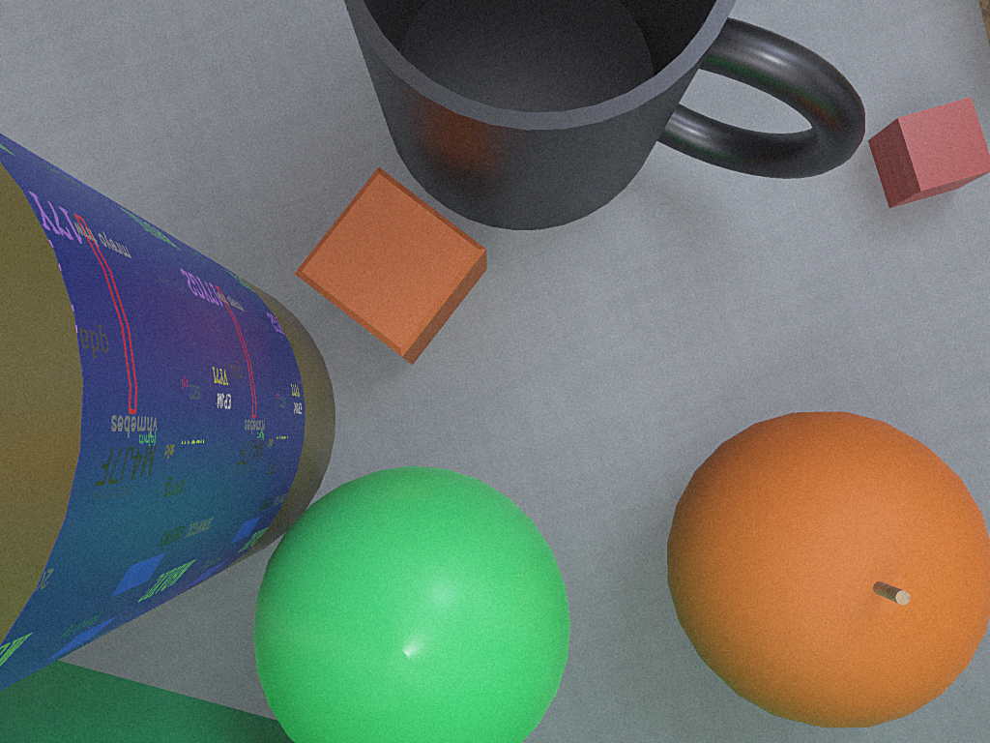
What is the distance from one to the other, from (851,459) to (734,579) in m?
0.03

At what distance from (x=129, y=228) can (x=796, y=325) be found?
171 millimetres

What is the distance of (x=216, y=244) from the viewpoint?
0.24 m

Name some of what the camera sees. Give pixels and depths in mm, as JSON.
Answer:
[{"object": "ball", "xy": [411, 615], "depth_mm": 174}, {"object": "mug", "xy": [579, 71], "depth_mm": 243}]

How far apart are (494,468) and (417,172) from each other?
75mm

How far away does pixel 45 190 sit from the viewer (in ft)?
0.33

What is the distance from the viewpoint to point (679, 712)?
0.24m

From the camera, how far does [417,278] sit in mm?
214

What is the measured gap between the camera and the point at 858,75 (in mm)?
248

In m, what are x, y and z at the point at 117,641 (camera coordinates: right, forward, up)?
(-0.093, 0.239, -0.067)

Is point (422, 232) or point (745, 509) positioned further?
point (422, 232)

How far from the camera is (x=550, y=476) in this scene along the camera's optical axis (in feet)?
0.79

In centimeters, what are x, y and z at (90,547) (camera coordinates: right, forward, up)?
(-4.2, 10.1, -1.8)

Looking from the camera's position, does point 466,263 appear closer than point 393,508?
No

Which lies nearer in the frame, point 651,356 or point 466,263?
point 466,263

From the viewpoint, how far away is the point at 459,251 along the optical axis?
214 mm

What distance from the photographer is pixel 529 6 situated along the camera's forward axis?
0.24 metres

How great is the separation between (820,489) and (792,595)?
0.02 m
